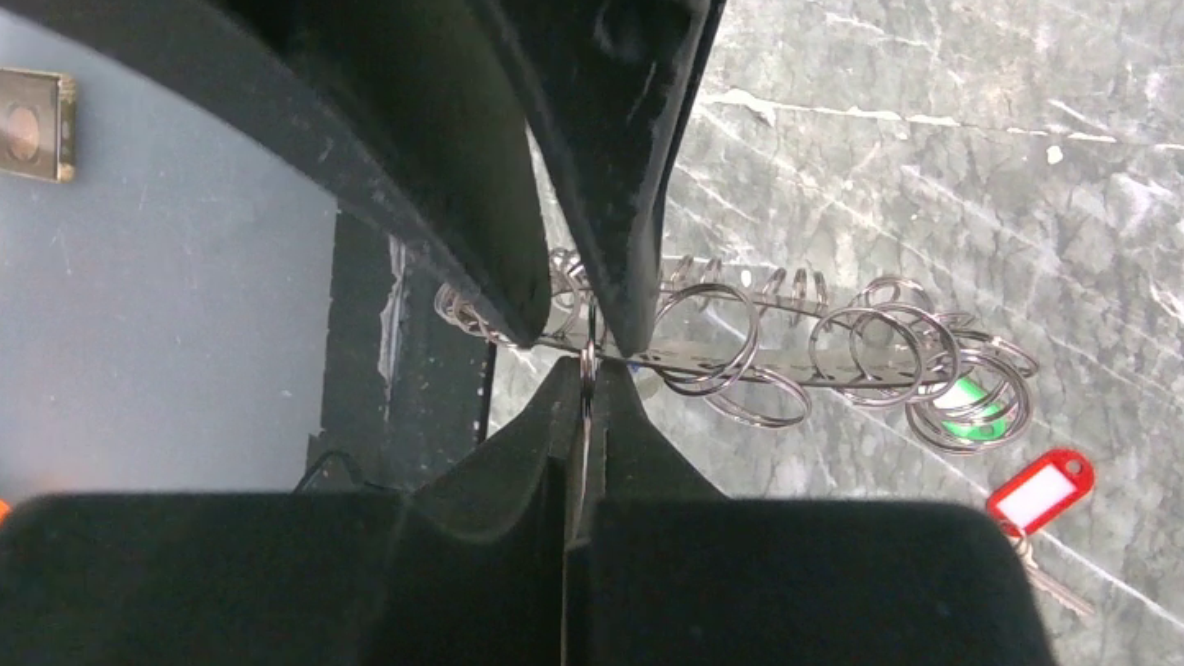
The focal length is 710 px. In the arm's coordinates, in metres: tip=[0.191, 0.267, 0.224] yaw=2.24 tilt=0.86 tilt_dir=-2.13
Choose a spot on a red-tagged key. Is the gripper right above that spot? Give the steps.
Red-tagged key: pixel (1042, 491)
Spot straight below the gripper: (767, 294)
Error right in the image ≈ 0.121 m
Error up in the image ≈ -0.083 m
Image right, in the arm's axes = (cos(yaw), sin(yaw)) = (cos(2.24), sin(2.24)) = (-0.620, 0.784)
Image up, in the arm's axes = (-sin(yaw), cos(yaw)) = (-0.784, -0.620)
Move = error right × image right + error up × image up = 0.121 × (-0.620, 0.784) + (-0.083) × (-0.784, -0.620) = (-0.010, 0.146) m
Target = tip + move = (0.191, 0.267) + (-0.010, 0.146) = (0.181, 0.413) m
Length of the move = √((-0.010)² + 0.146²) = 0.146 m
Lined up (within 0.02 m)? 0.146 ≥ 0.02, so no
